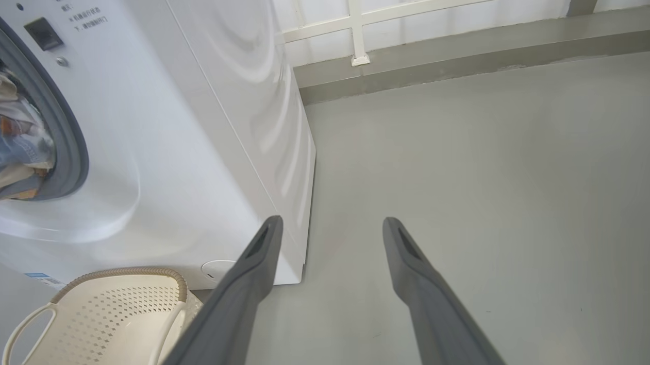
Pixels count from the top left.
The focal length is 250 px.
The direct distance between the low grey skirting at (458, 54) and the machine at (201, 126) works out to 0.94 m.
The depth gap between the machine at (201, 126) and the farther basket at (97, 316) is 0.23 m.
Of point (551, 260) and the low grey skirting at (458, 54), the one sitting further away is the low grey skirting at (458, 54).
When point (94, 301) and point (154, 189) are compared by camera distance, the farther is point (94, 301).
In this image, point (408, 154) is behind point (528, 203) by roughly 0.19 m.
